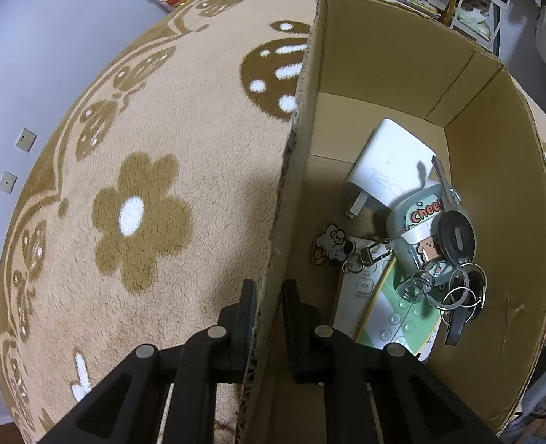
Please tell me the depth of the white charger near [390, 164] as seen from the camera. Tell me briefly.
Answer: Roughly 14.2 cm from the viewpoint.
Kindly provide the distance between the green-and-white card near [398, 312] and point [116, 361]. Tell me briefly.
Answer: ~23.5 cm
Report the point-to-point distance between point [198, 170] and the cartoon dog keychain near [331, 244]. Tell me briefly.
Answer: Roughly 11.7 cm in a straight line.
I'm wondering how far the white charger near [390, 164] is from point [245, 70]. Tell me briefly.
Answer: Straight line: 16.7 cm.
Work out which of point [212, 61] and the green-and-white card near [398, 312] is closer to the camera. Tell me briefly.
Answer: The green-and-white card near [398, 312].
